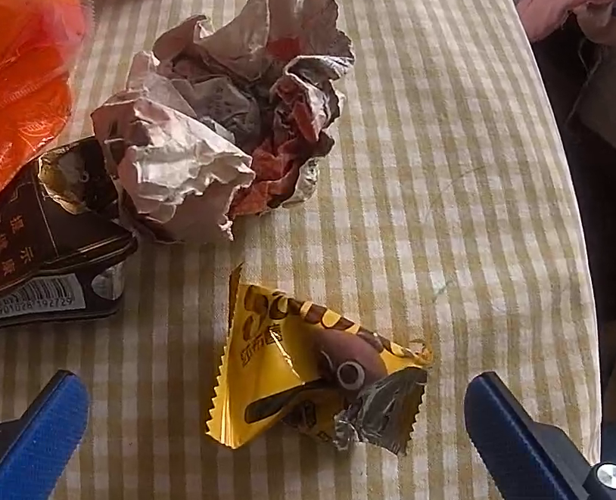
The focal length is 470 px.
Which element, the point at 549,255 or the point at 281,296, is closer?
the point at 281,296

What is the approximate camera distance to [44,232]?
0.11 meters

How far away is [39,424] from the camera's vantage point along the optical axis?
8.0 cm

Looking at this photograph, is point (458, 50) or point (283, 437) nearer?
point (283, 437)

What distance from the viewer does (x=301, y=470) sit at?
131 millimetres

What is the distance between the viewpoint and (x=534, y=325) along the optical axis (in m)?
0.15

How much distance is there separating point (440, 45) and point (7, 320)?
0.21m

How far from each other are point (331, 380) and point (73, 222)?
8.2cm

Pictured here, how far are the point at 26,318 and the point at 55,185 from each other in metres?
0.04

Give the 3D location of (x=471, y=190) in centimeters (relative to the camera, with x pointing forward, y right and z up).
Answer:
(16.9, 6.3, 2.2)

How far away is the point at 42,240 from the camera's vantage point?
0.11 metres

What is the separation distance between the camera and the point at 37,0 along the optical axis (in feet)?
0.25

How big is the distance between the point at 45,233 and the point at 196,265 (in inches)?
2.09

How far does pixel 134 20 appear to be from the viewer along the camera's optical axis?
0.19 metres

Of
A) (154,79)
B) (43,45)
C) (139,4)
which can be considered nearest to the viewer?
(43,45)

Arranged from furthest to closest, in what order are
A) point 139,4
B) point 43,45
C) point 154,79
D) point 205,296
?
point 139,4 → point 205,296 → point 154,79 → point 43,45

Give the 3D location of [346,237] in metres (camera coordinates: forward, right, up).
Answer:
(0.159, 0.013, 0.004)

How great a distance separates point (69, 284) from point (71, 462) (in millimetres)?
60

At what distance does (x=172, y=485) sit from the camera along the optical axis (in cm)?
12.7

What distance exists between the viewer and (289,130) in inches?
5.06

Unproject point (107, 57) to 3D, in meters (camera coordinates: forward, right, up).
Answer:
(0.182, -0.089, 0.087)

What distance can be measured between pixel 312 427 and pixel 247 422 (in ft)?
0.09

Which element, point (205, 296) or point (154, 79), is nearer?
point (154, 79)
